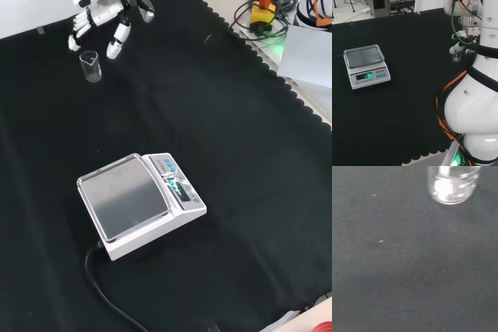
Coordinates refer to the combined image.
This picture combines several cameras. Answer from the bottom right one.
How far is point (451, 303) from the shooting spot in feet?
0.572

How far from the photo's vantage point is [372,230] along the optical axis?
216mm

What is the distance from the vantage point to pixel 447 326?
16.5 cm

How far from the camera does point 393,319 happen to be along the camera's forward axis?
171mm

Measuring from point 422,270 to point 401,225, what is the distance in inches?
2.21

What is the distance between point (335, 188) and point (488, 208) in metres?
0.173

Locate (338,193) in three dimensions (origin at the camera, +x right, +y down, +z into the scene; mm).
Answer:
(-86, -62, 245)

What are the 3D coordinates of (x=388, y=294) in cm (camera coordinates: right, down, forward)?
(-2.2, 3.9, 18.2)

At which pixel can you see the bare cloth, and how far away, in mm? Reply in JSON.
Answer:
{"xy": [417, 269], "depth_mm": 191}

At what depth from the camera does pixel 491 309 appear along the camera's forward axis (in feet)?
0.558

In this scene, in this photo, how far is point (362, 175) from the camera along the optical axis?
0.847 feet

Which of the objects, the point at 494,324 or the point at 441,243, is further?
the point at 441,243

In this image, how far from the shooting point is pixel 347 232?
217mm

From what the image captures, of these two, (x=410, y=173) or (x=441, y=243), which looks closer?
(x=441, y=243)

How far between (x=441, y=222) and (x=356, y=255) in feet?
0.295

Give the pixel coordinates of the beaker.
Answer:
(453, 183)

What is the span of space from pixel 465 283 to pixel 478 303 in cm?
2.0

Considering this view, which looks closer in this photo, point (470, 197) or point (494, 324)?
point (494, 324)

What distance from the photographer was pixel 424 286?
7.20 inches
